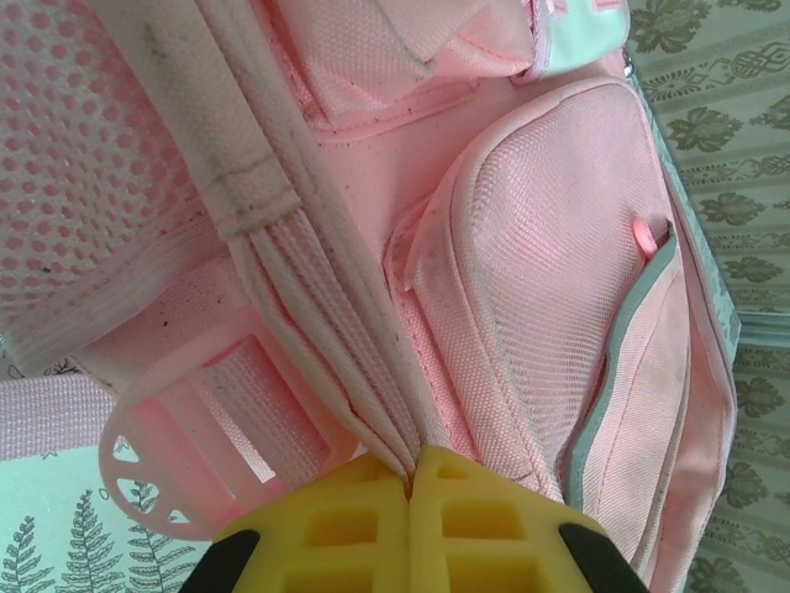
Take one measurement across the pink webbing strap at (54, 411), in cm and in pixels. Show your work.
Physical span: about 2.6 cm
Edges: (51, 378), (58, 449)
Span in pixels = sqrt((58 - 51)^2 + (449 - 378)^2) = 71 px
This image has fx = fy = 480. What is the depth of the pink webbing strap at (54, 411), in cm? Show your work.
Depth = focal length * physical span / span in pixels = 480 * 2.6 / 71 = 17.6 cm
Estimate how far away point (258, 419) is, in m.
0.09
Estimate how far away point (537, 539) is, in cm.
6.0
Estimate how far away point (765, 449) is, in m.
0.70
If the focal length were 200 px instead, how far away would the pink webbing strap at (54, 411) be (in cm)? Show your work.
Depth = focal length * physical span / span in pixels = 200 * 2.6 / 71 = 7.3 cm
